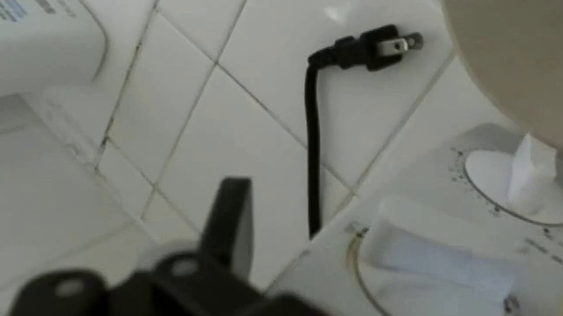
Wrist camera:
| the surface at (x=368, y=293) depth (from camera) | 153 mm |
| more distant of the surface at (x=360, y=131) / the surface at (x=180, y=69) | the surface at (x=180, y=69) |
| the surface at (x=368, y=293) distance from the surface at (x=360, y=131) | 185 mm |
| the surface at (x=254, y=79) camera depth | 362 mm |
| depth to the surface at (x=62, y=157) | 473 mm |
